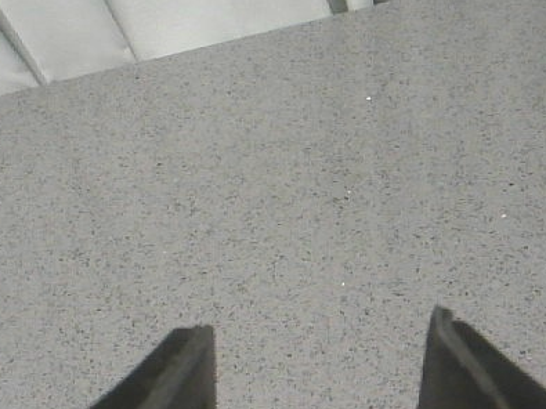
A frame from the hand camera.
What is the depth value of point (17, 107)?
25.9 in
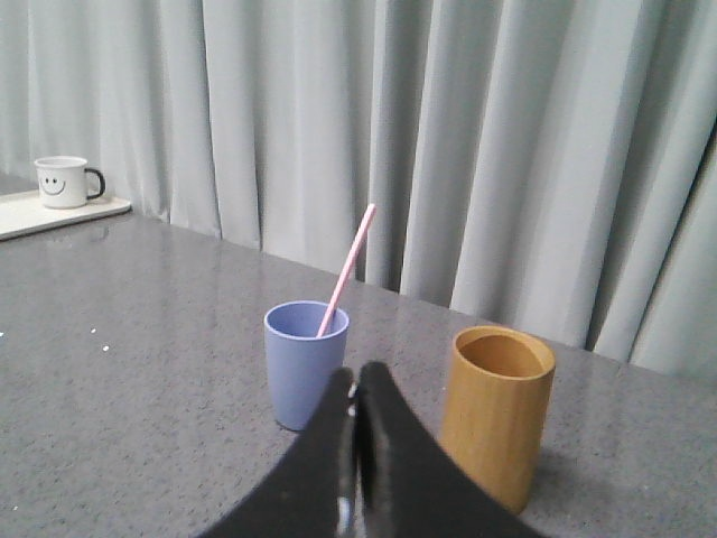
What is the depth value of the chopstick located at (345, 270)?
21.4 in
